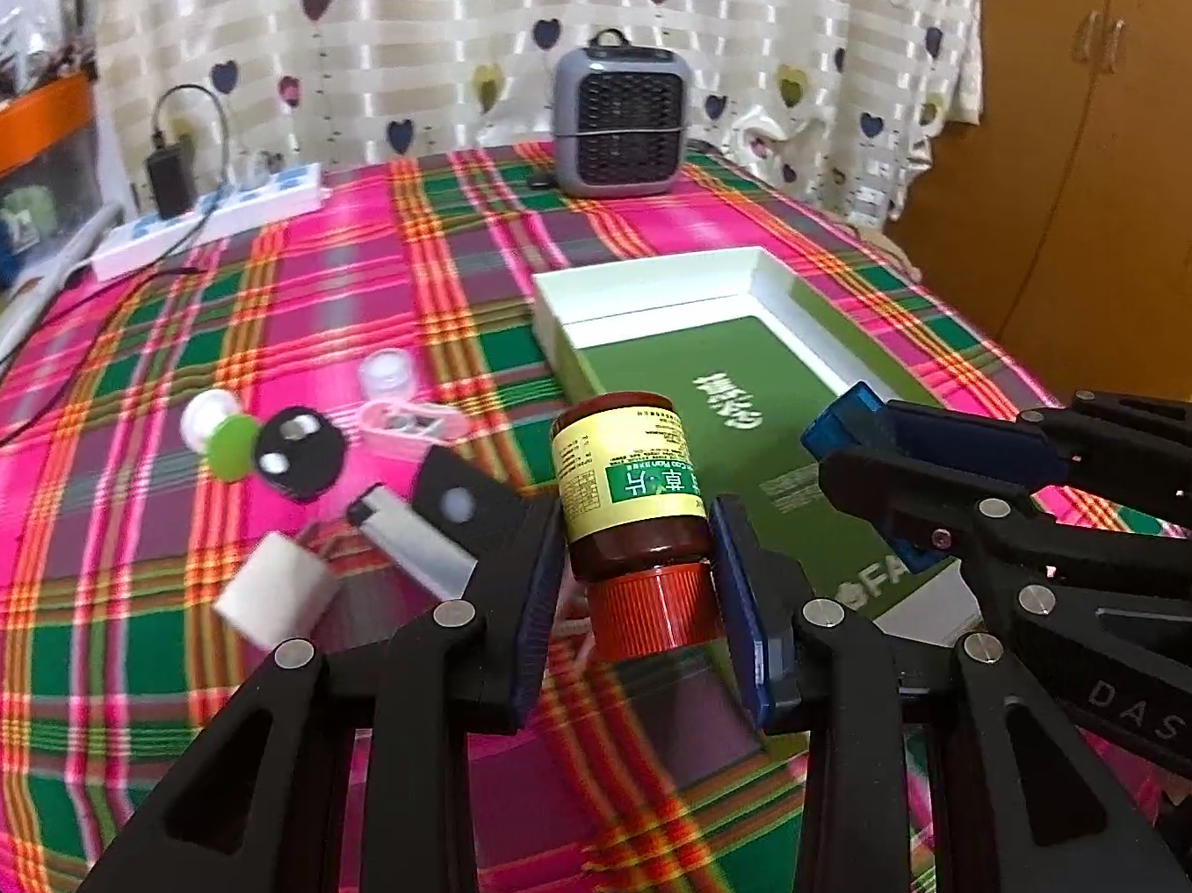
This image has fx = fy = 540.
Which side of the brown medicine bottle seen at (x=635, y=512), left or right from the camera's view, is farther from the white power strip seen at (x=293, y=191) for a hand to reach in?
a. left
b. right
b
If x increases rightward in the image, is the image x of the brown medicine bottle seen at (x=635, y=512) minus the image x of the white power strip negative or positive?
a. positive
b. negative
a
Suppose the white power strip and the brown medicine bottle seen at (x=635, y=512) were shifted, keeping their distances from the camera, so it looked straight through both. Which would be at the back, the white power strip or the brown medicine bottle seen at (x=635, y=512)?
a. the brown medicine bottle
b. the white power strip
b
